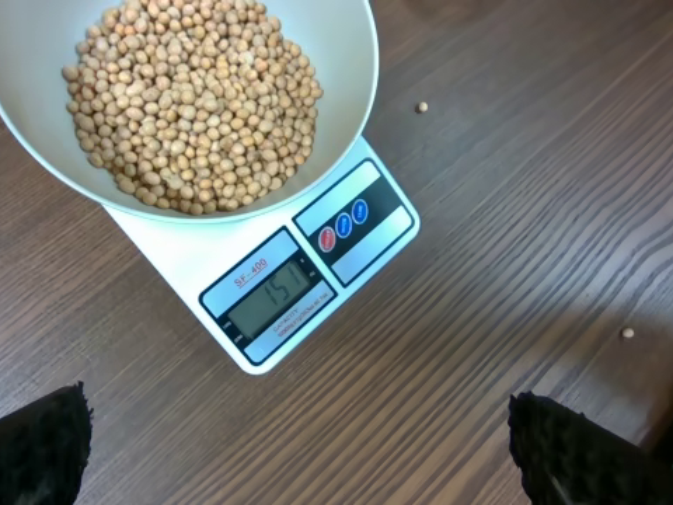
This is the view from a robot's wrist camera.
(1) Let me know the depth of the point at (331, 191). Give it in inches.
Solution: about 11 in
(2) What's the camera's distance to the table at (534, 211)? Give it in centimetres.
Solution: about 35 cm
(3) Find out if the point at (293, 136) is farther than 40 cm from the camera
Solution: no
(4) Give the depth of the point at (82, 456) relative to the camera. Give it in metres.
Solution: about 0.09 m
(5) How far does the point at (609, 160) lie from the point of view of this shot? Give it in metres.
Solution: about 0.38 m
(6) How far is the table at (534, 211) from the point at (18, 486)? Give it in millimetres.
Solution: about 355 mm
